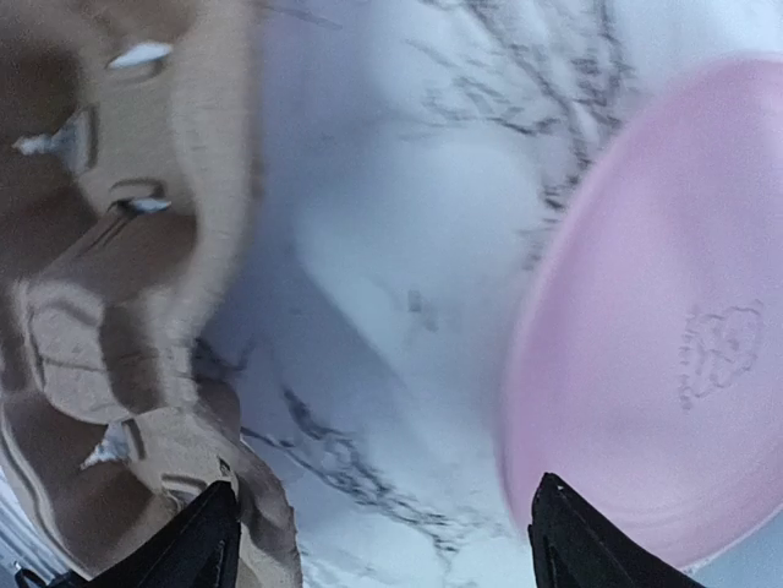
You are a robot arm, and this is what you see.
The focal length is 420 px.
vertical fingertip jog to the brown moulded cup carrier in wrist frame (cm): up 7.6
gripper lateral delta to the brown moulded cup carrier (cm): left 7.7
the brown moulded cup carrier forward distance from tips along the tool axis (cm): 5.2
